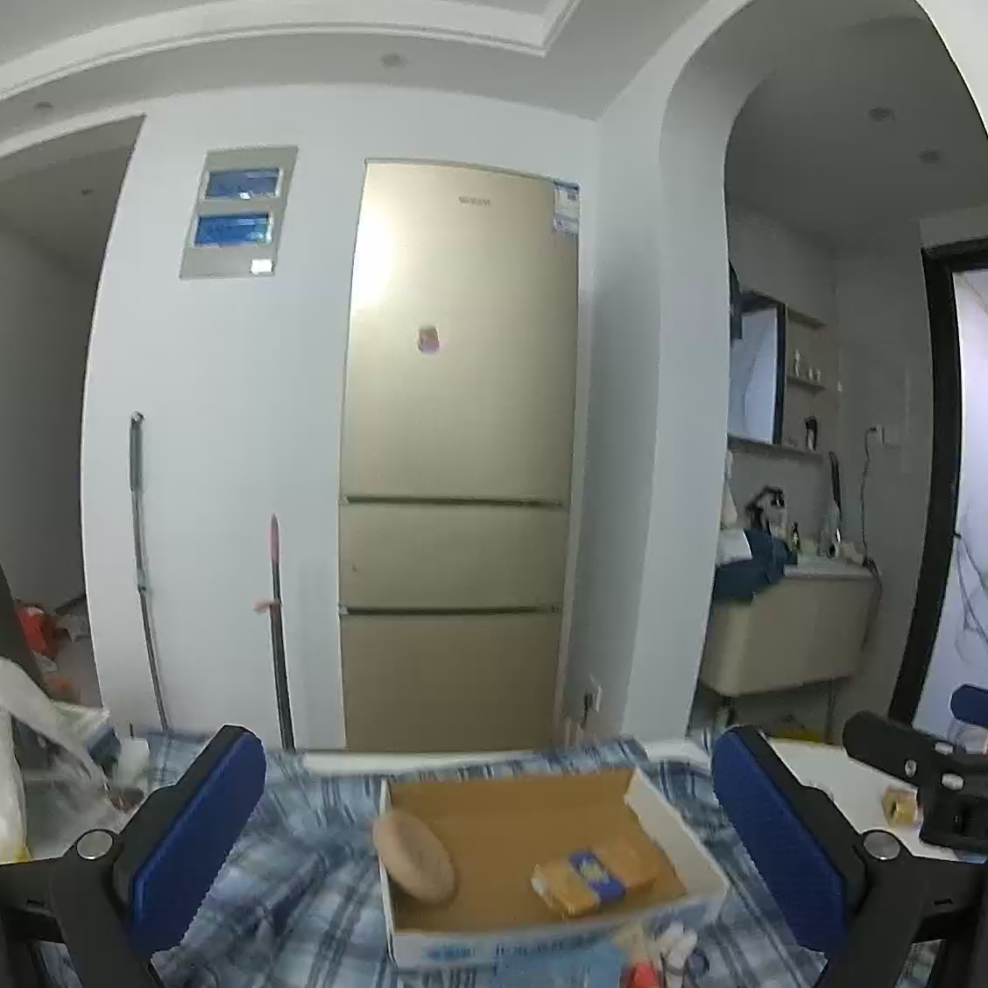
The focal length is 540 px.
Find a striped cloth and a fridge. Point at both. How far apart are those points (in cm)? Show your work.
Striped cloth: at (278, 976), depth ≈ 25.3 cm
Fridge: at (463, 299), depth ≈ 108.3 cm
Difference in the image plane ≈ 86.4 cm
Depth difference = 108.3 − 25.3 = 83.0 cm
Straight-line distance = √(difference in the image plane² + depth difference²) = √(86.4² + 83.0²) = 119.8 cm
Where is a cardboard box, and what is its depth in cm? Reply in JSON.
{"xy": [502, 825], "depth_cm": 44.5}
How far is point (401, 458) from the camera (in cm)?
112.8
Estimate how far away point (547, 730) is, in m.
1.34
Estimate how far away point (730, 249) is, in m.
1.72
